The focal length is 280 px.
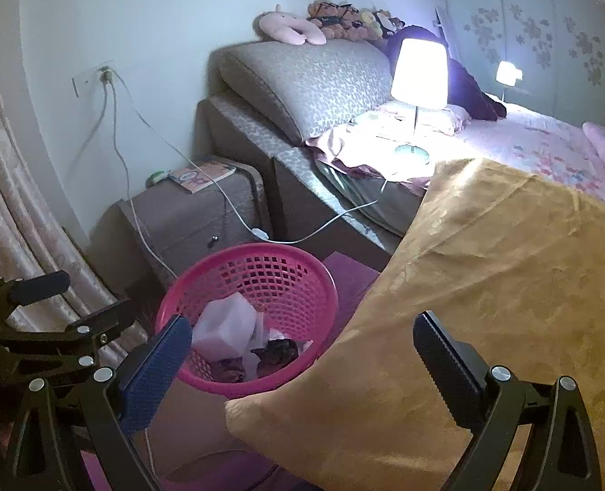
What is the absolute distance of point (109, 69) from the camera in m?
0.65

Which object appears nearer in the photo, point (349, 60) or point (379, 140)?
point (379, 140)

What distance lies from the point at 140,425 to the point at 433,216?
1.042ft

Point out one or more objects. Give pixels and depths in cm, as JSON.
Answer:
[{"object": "golden pillow", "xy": [508, 305], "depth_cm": 17.3}, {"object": "purple mat", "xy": [350, 274], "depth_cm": 55.6}, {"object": "foam block", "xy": [226, 327], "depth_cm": 30.5}]

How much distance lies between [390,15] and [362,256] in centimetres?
187.8

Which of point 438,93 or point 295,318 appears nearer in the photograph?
point 295,318

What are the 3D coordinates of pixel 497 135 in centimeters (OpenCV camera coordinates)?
(82.5, -46.2, 89.7)

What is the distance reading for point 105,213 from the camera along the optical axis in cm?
87.3

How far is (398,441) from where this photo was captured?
4.77 inches

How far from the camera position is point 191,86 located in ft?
3.04

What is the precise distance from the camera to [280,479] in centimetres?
22.0

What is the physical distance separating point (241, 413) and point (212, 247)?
0.77 metres

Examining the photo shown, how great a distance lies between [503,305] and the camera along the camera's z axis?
0.17m

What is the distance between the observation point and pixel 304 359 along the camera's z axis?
0.23 meters

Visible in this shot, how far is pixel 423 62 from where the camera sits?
56.0cm

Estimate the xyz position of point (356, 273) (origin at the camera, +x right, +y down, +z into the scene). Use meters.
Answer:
(0.110, 0.057, 0.554)

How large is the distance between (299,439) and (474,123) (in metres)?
1.40

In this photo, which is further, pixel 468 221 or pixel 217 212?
pixel 217 212
